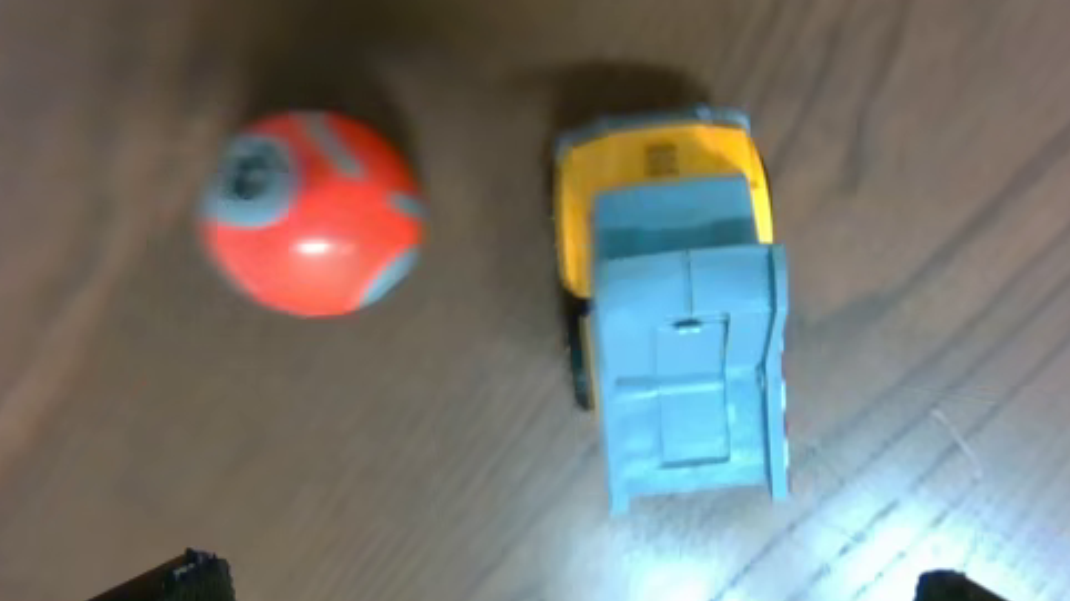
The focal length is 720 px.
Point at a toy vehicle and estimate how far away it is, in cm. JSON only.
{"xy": [669, 251], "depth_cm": 16.7}
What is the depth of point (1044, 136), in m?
0.23
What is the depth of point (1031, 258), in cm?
23.3
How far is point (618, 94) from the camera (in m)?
0.23
